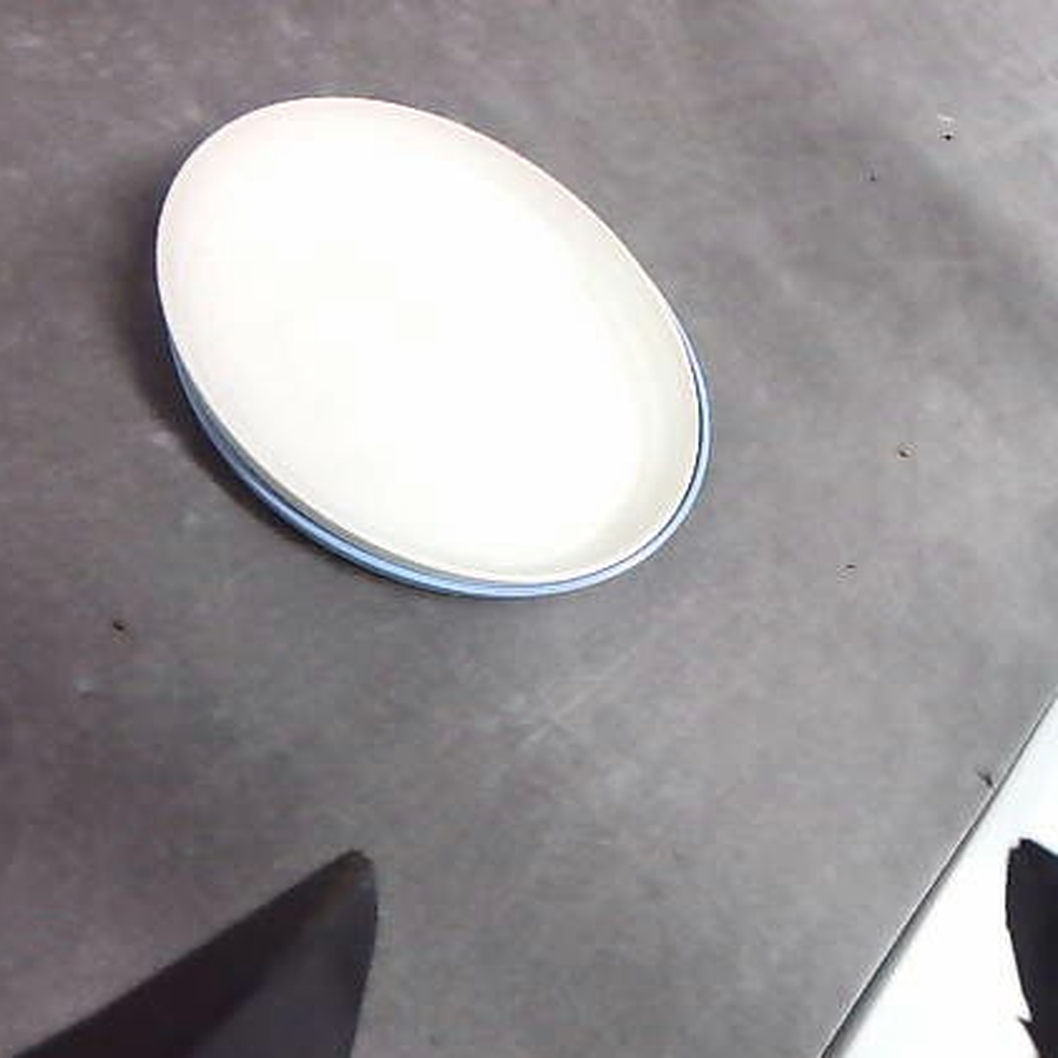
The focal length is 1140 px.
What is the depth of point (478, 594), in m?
0.390
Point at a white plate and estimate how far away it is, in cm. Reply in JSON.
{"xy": [423, 340], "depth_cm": 44.1}
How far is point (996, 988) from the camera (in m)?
0.433
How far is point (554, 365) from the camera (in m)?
0.465
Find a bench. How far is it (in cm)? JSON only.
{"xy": [629, 757], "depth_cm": 40.5}
